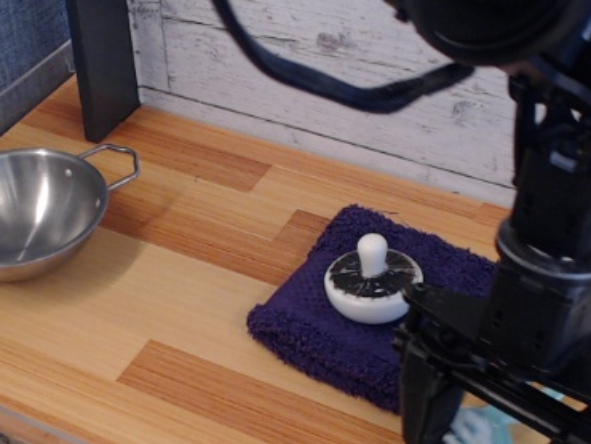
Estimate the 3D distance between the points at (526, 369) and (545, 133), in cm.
8.2
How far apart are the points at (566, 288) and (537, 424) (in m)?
0.062
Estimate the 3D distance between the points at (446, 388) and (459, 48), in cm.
18.6
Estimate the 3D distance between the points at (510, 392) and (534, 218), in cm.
7.4
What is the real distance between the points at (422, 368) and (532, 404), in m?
0.043
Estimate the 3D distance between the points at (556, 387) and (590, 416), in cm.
1.7
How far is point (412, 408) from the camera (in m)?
0.382
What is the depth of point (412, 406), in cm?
38.2
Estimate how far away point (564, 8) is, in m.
0.215
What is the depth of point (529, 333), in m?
0.333
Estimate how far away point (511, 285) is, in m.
0.330
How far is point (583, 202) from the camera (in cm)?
29.8
